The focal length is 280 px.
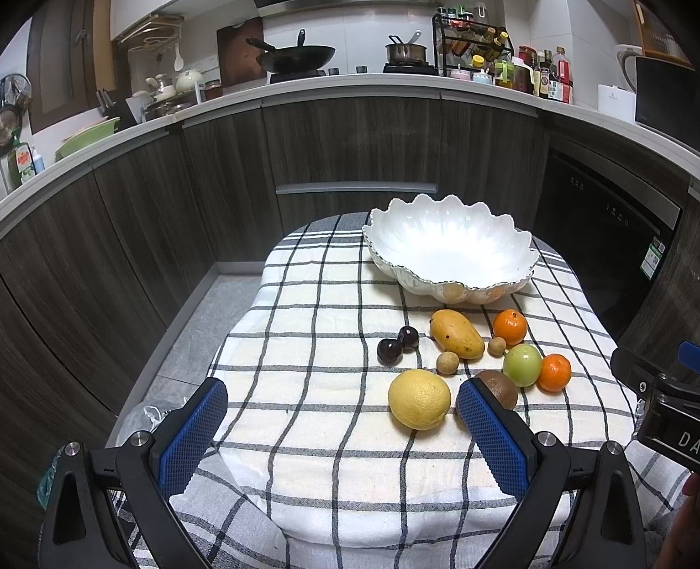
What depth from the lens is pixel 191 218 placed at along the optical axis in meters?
1.016

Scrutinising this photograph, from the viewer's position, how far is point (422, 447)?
22.6cm

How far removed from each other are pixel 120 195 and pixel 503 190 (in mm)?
1300

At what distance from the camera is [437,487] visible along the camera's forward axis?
7.51 inches

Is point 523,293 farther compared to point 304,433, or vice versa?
point 523,293

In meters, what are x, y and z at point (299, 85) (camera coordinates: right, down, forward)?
(-0.155, -0.636, 0.718)

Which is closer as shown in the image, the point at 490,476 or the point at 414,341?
the point at 490,476

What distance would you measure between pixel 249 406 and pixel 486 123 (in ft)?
3.262

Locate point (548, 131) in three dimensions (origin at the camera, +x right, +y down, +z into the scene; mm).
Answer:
(683, -538, 679)

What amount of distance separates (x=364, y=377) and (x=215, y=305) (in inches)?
40.57

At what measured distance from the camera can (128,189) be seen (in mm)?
652

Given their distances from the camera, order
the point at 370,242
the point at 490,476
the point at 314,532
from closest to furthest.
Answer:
the point at 314,532 < the point at 490,476 < the point at 370,242

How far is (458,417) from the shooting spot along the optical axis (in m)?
0.248

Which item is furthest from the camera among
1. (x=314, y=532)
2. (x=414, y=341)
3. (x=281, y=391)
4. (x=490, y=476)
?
(x=414, y=341)

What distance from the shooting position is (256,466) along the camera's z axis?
213 millimetres

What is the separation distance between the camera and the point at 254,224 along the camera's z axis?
1.091 m

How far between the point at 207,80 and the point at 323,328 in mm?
1582

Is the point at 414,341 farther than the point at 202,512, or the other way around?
the point at 414,341

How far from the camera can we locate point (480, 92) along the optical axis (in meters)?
0.663

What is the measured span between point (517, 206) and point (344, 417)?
1.009 meters

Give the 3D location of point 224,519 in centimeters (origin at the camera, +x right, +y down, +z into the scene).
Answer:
(-9.9, 18.5, 14.6)

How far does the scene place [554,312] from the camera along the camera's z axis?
0.352 metres

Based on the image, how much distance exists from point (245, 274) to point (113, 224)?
28.01 inches
